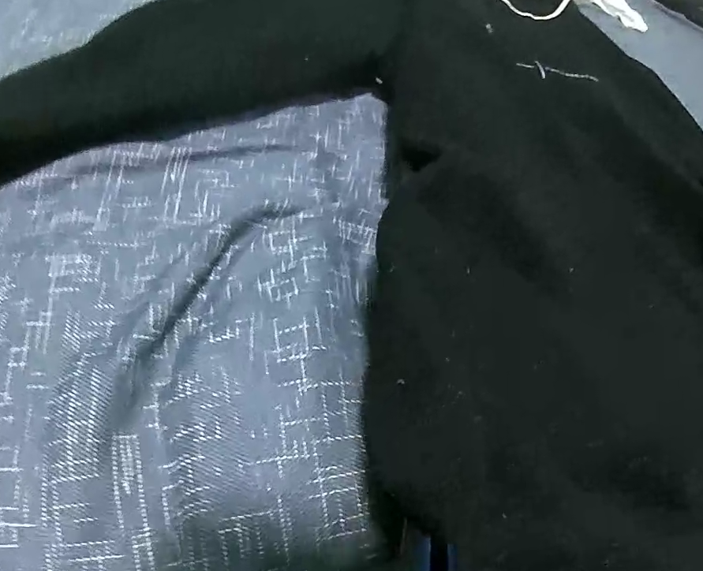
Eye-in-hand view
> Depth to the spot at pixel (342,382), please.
178mm
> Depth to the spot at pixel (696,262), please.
286mm
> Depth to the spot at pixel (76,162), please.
205mm
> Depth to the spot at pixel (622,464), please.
175mm
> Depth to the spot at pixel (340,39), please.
271mm
